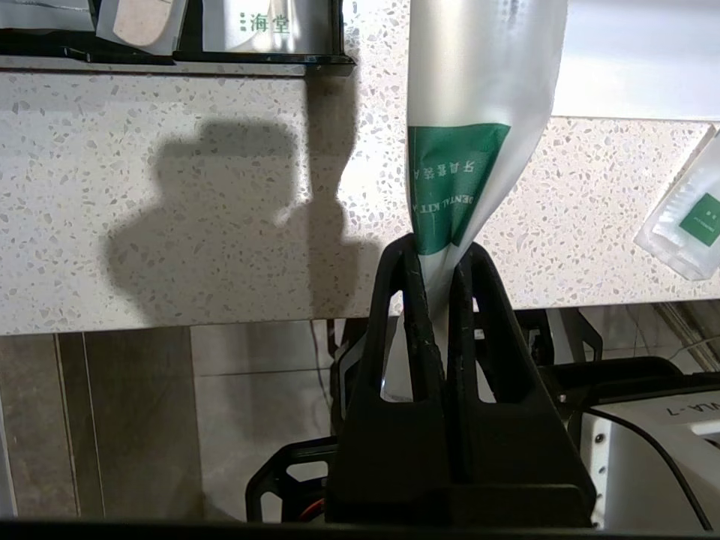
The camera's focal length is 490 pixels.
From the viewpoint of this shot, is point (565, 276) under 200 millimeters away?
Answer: no
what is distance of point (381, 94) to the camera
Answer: 29.5 centimeters
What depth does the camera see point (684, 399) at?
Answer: 45.9 centimeters
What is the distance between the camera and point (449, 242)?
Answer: 12.7 centimeters
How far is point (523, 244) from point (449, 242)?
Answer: 21.4 centimeters
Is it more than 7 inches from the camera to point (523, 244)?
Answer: yes
